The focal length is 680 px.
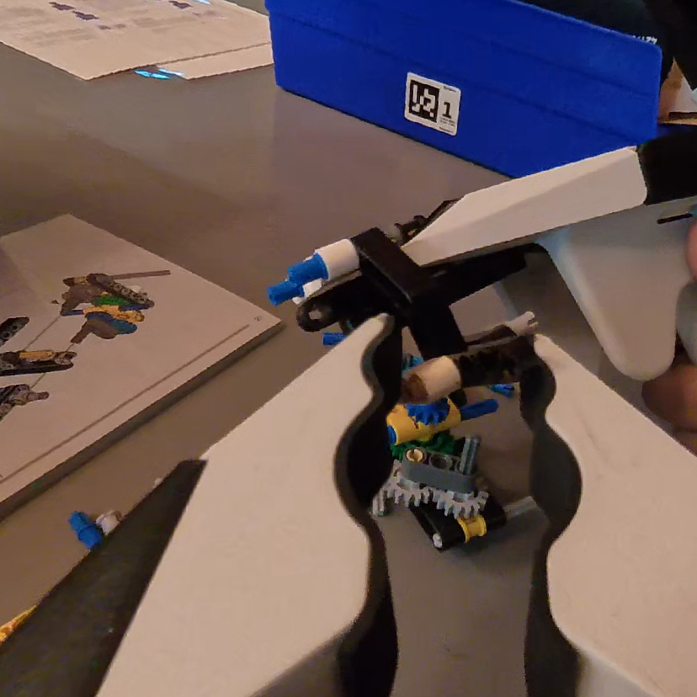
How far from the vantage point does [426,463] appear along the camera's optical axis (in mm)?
200

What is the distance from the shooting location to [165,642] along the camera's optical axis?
0.073 meters

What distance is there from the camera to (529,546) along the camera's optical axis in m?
0.214

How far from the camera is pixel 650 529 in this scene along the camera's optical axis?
7.7 cm

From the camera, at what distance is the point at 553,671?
2.78 inches

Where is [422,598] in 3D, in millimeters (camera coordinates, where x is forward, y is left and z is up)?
(198, -24, -75)

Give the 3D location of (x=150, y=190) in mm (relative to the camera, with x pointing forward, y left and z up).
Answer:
(388, 97, 81)

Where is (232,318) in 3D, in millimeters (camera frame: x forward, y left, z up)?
(298, 44, 11)

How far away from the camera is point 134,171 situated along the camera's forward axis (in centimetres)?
40.5

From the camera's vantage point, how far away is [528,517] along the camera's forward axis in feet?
0.732

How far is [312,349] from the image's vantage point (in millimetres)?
292

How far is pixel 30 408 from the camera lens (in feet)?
0.822
